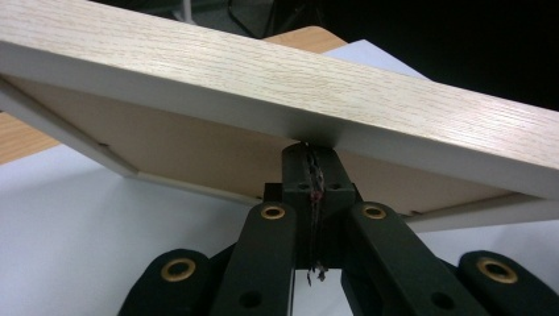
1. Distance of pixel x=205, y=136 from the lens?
It's 15.3 cm away.
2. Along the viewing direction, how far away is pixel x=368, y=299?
Maybe 6.5 cm.
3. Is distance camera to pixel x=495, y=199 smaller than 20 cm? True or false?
True.
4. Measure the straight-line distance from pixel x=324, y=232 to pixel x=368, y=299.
Around 2.0 cm.
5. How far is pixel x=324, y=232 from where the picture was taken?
Pixel x=324, y=232 sits about 7.9 cm away.
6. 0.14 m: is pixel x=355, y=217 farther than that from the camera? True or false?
False.
